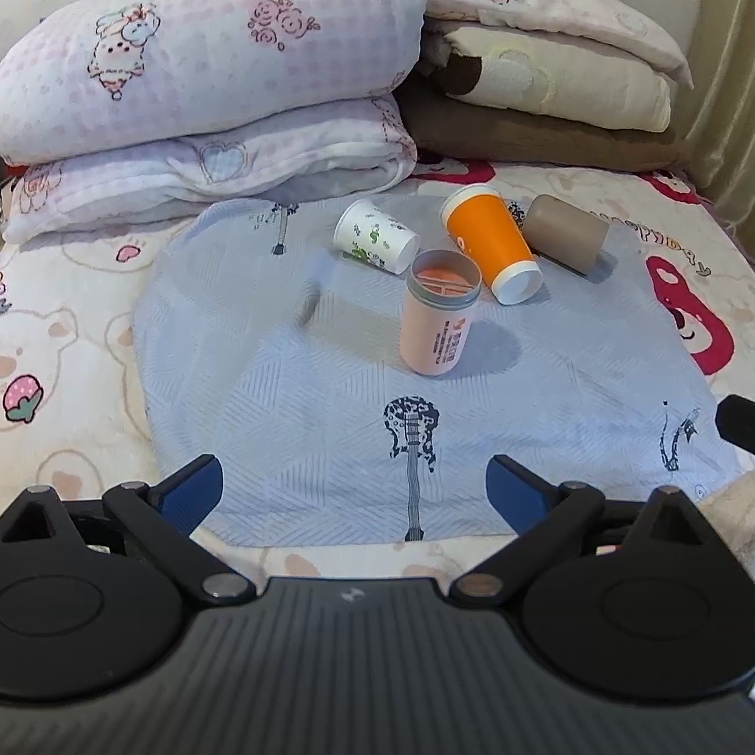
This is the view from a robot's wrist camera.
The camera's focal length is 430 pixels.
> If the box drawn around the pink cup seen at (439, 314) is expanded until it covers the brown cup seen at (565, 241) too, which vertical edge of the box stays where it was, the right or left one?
left
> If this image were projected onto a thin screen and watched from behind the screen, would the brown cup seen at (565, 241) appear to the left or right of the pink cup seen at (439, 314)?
left
